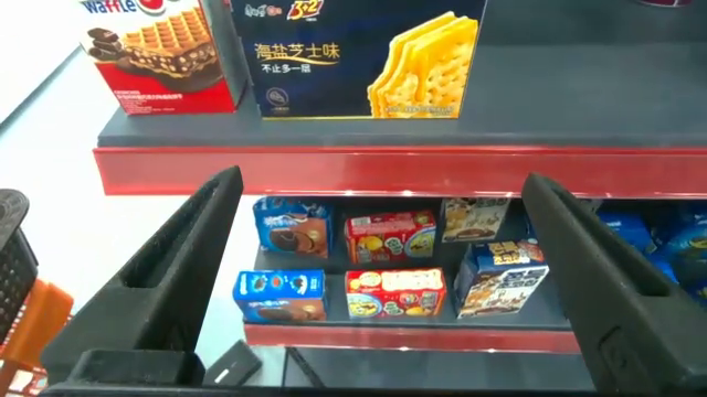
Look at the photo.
* **the dark blue cracker box seen at <278, 296> depth from viewpoint:** 55.3 cm
* **the dark blue cracker box seen at <278, 296> real-world length:** 14.0 cm
* **the orange box seen at <387, 292> long side:** 15.1 cm
* **depth reading for the orange box seen at <387, 292>:** 56.0 cm
